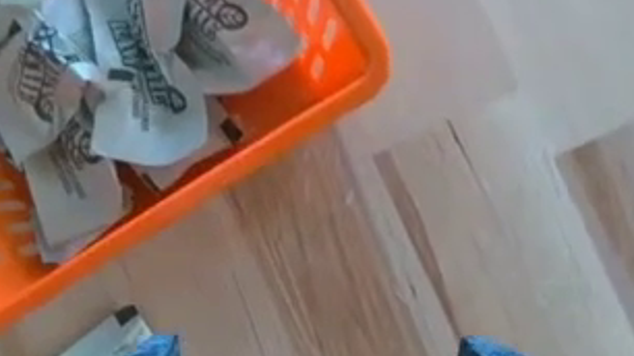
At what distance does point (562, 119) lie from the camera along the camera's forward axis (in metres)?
0.199

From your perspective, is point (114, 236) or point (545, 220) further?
point (545, 220)

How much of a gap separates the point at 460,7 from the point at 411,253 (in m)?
0.072

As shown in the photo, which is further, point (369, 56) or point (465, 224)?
point (465, 224)

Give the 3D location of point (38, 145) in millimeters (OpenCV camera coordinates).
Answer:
(-77, -9, 181)

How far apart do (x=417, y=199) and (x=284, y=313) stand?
0.051 meters

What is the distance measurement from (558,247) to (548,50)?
5.6cm

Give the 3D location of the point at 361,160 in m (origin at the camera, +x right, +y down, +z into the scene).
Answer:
(0.013, -0.005, 0.199)

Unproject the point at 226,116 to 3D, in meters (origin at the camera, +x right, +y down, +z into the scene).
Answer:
(-0.026, -0.017, 0.192)

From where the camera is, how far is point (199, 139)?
7.09 inches

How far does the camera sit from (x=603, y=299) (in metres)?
0.195

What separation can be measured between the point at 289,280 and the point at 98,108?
0.072 m

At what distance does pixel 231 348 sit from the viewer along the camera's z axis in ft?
0.638

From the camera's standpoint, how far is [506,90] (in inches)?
7.88

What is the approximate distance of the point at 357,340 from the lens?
194 mm

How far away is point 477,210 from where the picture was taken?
197 mm

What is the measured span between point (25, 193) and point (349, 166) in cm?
9.4

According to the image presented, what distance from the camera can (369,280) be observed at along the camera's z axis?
196 millimetres

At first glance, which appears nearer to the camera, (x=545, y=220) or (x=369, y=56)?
(x=369, y=56)

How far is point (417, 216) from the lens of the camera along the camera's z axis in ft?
0.647

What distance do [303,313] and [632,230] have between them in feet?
0.316
